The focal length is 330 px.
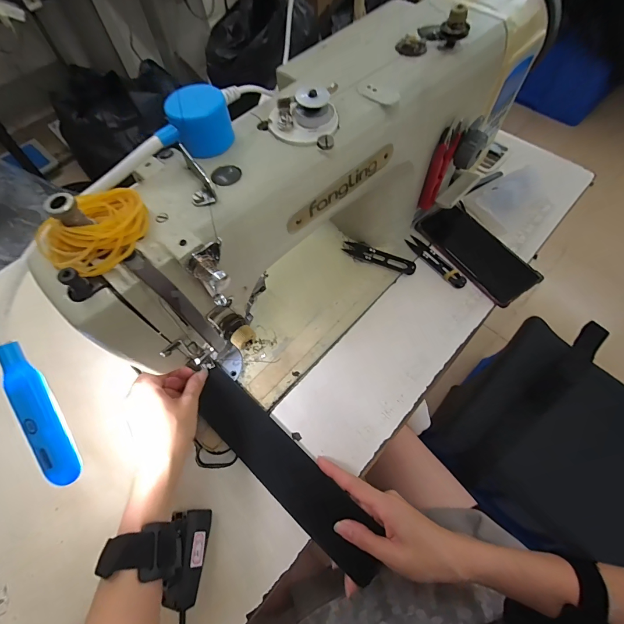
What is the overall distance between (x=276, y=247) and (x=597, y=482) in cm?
113.1

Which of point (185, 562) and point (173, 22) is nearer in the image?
point (185, 562)

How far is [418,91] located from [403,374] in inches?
11.13

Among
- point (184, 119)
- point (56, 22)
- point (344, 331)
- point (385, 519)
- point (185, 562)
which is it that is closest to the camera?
point (184, 119)

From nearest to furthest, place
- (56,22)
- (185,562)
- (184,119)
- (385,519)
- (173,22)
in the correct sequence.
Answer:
(184,119), (185,562), (385,519), (173,22), (56,22)

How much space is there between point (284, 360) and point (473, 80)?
34.2 centimetres

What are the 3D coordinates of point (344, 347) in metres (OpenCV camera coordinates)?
(0.040, 0.043, 0.409)

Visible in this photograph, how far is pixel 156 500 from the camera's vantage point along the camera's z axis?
0.262 meters

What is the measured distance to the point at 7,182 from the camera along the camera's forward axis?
1.213 m

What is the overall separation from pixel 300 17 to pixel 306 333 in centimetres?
107.0

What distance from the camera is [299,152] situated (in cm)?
24.1

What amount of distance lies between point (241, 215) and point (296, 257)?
23.7 centimetres

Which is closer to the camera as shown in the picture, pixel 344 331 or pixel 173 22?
pixel 344 331

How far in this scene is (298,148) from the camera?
0.791 ft

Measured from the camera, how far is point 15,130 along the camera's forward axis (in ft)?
5.154

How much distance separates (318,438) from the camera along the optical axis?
0.365 meters

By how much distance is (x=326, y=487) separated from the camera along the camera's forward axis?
1.098 ft

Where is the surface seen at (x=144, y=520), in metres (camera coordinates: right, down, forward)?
(-0.127, 0.157, 0.252)

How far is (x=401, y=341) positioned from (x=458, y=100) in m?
0.257

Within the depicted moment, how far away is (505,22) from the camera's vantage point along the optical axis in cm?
30.8

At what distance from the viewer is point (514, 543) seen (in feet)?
1.432

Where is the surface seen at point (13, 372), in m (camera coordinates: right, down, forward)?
(-0.191, 0.039, 0.214)

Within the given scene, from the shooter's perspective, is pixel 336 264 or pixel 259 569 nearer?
pixel 259 569
